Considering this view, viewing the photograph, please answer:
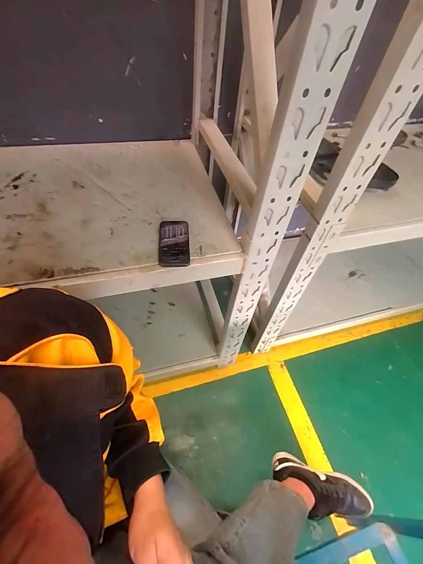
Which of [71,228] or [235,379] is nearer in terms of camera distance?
[71,228]

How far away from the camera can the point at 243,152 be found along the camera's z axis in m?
1.038

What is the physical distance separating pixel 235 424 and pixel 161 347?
1.424ft

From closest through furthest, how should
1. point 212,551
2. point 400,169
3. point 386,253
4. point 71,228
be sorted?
point 212,551
point 71,228
point 400,169
point 386,253

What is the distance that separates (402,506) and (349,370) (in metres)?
0.486

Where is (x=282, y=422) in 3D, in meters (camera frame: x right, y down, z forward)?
(0.282, 0.558, 1.057)

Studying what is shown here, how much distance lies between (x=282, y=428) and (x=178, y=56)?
1.464m

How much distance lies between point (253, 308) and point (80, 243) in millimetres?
523

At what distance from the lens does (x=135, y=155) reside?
89.9cm

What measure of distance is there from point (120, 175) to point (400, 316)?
1.502m

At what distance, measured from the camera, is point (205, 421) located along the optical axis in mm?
1084

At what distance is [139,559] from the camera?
12.37 inches

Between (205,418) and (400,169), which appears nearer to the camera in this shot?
(400,169)

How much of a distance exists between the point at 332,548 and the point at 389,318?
106.1 centimetres

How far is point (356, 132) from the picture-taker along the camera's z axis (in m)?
0.482

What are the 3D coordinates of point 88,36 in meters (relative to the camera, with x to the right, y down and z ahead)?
(-0.426, -0.851, 0.921)

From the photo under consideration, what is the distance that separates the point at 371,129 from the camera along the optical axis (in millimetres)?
468

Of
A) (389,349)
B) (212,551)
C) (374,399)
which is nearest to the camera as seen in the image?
(212,551)

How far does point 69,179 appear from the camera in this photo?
30.62 inches

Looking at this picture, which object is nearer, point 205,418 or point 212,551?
point 212,551

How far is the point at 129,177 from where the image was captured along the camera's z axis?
83.0cm

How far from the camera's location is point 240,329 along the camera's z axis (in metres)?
0.942

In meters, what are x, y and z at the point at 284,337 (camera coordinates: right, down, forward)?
(0.330, 0.251, 1.205)
